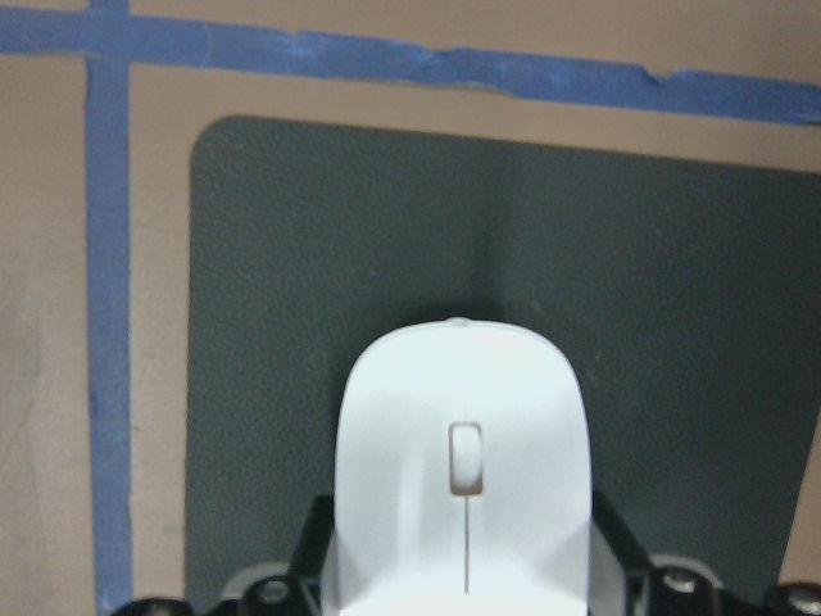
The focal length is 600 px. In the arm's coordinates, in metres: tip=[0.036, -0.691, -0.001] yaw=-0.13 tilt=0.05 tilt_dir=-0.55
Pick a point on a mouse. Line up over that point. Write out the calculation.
Mouse: pixel (463, 478)
Where the gripper would land: (457, 522)
Error right in the picture ≈ -0.001 m
Error up in the picture ≈ 0.023 m
Picture right, in the arm's axes = (cos(yaw), sin(yaw)) = (cos(-0.13), sin(-0.13)) = (0.992, -0.130)
Picture up, in the arm's axes = (-sin(yaw), cos(yaw)) = (0.130, 0.992)
Move = error right * picture right + error up * picture up = -0.001 * (0.992, -0.130) + 0.023 * (0.130, 0.992) = (0.002, 0.023) m
Goal = tip + move = (0.036, -0.691) + (0.002, 0.023) = (0.038, -0.668) m
Length of the move = sqrt(0.002^2 + 0.023^2) = 0.023 m
Lined up to begin with (within 0.02 m)? 0.023 >= 0.02, so no
